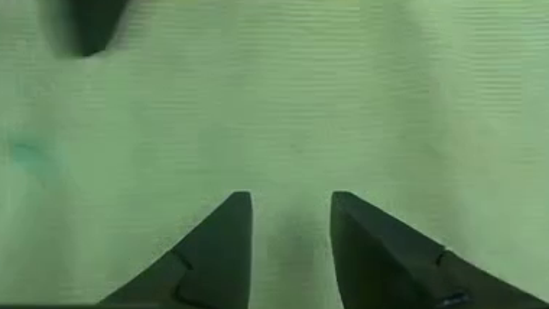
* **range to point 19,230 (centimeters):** 11.7
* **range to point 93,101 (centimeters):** 13.0
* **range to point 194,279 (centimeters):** 6.5
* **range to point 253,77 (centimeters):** 14.0
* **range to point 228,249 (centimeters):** 7.7
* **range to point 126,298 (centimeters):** 5.9
